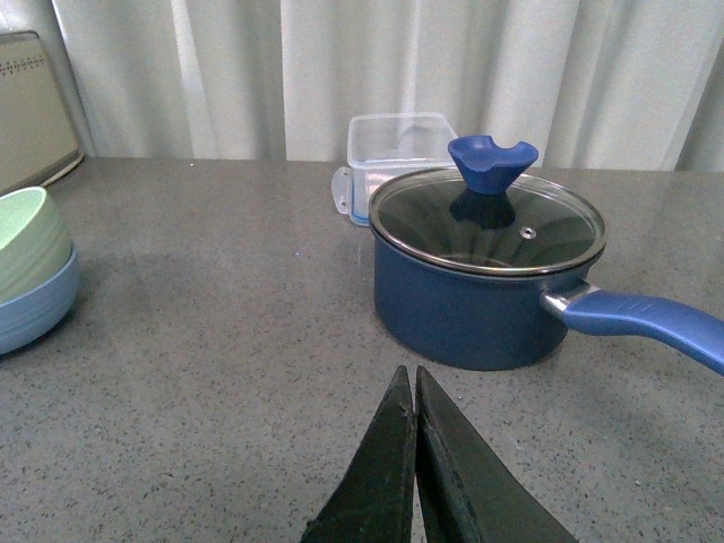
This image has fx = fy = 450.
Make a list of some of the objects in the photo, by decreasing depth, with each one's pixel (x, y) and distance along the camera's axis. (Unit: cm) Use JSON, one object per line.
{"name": "clear plastic container", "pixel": [381, 148], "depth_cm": 67.9}
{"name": "blue pot with lid", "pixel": [434, 181], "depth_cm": 38.1}
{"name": "blue bowl", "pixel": [24, 318], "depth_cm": 31.2}
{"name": "light green bowl", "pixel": [35, 241], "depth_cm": 30.9}

